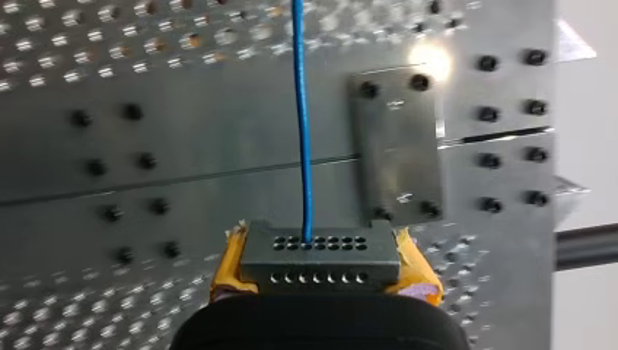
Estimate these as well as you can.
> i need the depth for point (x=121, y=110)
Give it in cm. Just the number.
25.8
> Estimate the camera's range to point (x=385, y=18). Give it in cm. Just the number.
25.1
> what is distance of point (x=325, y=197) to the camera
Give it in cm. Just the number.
28.1
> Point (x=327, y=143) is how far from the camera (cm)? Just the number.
27.1
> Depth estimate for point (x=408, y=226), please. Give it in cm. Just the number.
28.6
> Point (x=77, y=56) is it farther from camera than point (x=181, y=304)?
no
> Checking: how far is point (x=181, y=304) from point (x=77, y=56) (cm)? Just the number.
16.7
